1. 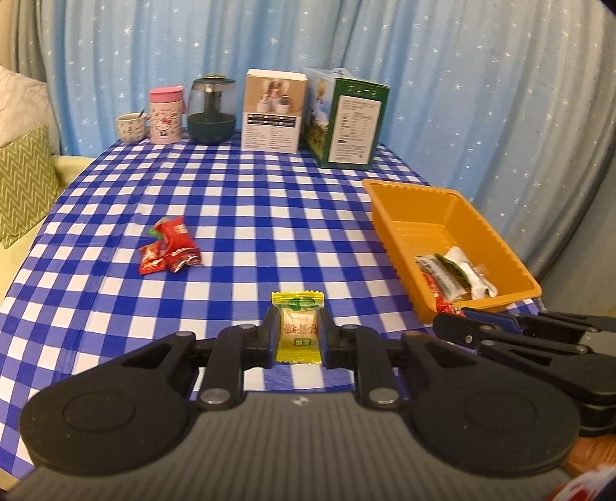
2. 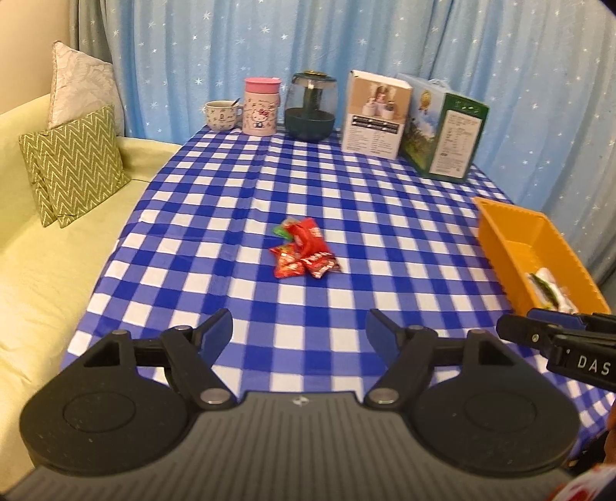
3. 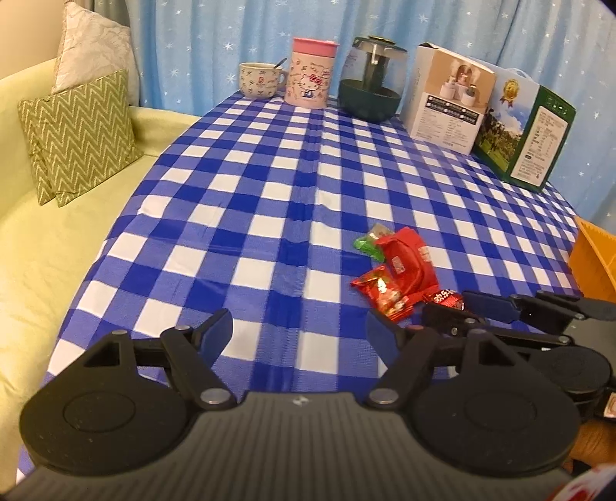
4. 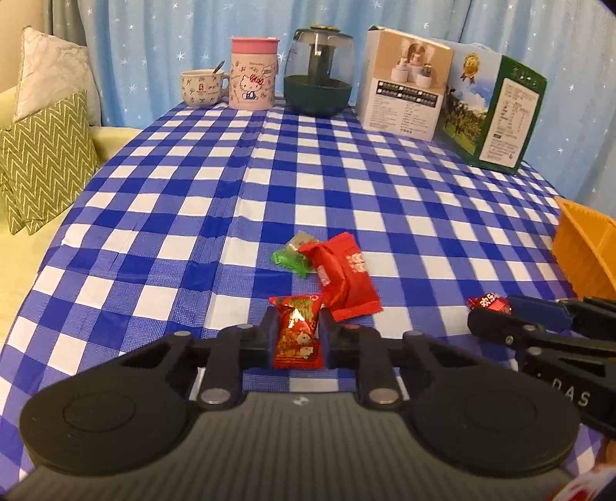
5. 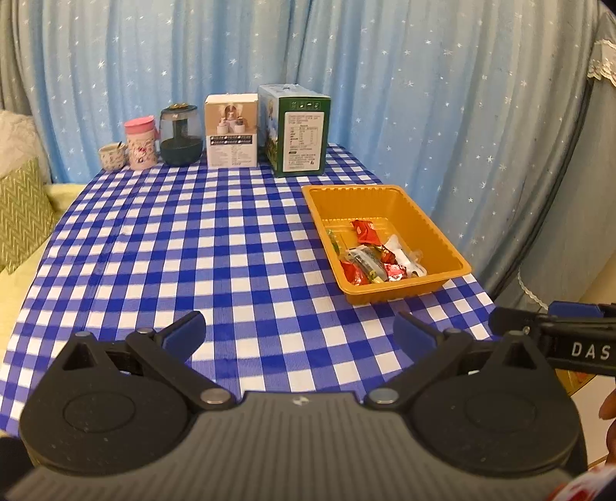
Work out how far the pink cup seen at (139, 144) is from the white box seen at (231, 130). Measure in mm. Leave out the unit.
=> 267
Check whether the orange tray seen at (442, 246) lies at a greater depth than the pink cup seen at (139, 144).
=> No
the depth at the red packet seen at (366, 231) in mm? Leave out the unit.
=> 503
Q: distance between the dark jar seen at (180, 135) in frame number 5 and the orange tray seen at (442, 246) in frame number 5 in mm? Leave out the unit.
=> 693
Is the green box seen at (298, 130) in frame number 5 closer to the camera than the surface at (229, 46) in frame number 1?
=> Yes
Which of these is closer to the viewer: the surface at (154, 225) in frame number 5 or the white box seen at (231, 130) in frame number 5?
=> surface at (154, 225) in frame number 5
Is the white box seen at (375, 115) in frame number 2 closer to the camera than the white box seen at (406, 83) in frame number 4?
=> No
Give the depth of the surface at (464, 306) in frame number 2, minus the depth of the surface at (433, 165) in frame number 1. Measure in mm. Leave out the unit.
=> -604
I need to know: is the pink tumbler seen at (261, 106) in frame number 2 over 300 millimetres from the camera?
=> Yes
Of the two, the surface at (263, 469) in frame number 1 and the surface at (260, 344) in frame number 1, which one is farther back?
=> surface at (260, 344) in frame number 1
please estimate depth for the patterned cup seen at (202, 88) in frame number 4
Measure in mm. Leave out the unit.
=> 446
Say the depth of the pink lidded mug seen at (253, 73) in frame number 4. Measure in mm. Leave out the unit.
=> 431
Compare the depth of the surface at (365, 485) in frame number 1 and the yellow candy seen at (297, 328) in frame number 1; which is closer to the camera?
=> surface at (365, 485) in frame number 1
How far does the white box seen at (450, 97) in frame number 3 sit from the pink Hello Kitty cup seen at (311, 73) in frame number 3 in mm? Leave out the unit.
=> 257
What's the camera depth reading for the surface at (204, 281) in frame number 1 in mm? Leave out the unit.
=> 323
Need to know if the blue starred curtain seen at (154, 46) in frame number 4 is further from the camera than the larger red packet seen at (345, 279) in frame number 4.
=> Yes
